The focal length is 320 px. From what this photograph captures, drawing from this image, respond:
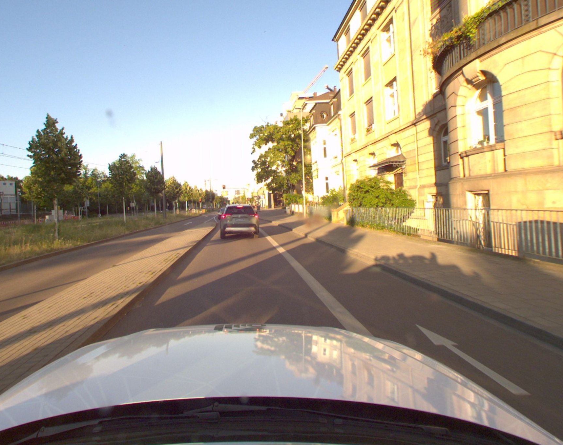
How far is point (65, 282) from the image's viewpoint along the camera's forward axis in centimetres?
683

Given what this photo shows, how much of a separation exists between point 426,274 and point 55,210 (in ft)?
53.7

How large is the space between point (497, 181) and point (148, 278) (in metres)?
9.51

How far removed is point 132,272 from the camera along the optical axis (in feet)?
22.5

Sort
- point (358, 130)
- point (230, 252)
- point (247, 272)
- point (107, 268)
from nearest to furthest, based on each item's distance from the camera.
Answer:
point (247, 272), point (107, 268), point (230, 252), point (358, 130)

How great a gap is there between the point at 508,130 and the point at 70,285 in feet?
38.3

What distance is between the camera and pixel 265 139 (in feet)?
141

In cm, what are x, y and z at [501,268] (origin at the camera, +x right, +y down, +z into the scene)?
(424, 87, 706)

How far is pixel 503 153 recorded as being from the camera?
9.64m

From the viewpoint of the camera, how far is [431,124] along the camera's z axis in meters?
16.9

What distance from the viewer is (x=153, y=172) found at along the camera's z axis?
3367cm

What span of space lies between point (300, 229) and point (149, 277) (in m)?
13.7

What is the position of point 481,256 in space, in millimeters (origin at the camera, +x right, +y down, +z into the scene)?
(4582, 759, 8318)

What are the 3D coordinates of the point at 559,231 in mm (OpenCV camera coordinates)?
(6441, 177, 8613)

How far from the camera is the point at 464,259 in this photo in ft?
26.5

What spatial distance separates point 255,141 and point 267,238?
3073cm

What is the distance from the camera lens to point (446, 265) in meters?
7.66

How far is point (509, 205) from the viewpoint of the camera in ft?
31.1

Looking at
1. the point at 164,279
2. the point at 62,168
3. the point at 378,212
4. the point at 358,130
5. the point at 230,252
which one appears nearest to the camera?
the point at 164,279

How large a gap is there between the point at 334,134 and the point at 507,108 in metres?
24.6

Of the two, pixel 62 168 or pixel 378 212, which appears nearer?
pixel 62 168

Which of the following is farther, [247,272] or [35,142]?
[35,142]

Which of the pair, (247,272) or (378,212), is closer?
(247,272)
